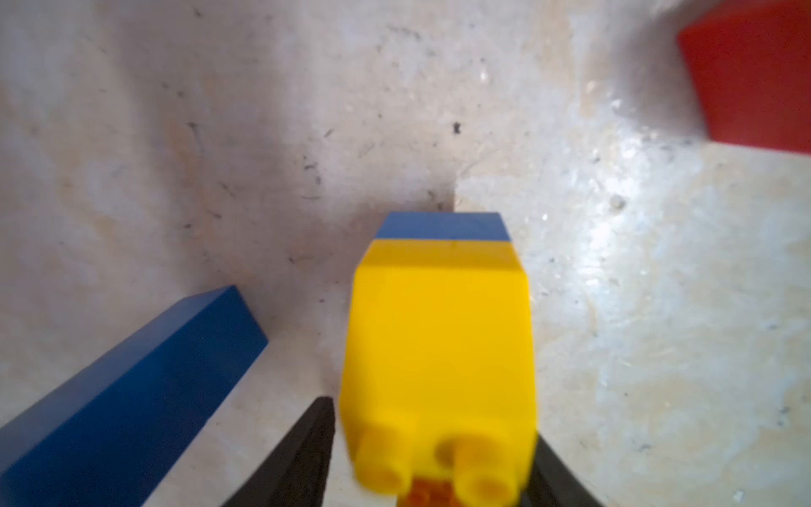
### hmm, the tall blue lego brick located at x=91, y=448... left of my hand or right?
left

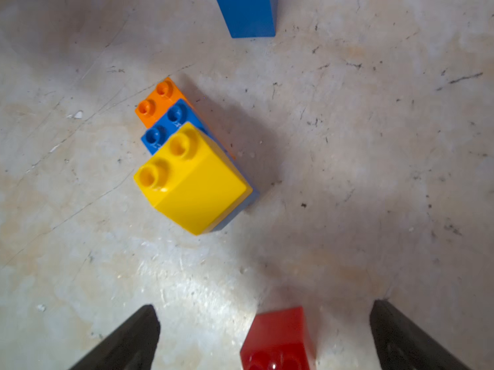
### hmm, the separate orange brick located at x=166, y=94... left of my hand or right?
left

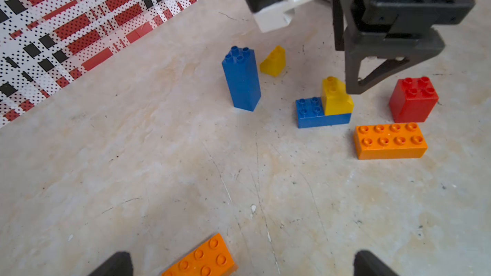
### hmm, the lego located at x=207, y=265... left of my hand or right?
left

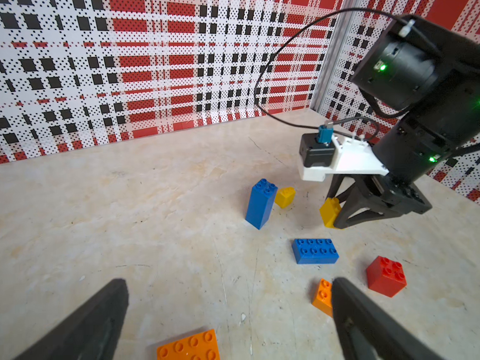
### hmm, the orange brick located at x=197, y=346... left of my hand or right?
left

